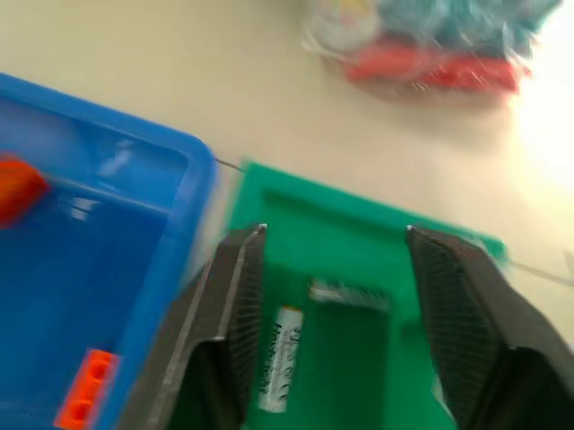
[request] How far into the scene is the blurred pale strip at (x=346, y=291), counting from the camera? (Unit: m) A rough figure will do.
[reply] 0.19 m
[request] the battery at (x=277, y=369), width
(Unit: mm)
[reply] 14 mm
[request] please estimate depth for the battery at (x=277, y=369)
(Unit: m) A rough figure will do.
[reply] 0.18 m
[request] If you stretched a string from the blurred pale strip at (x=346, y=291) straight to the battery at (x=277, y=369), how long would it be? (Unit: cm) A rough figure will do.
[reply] 5 cm
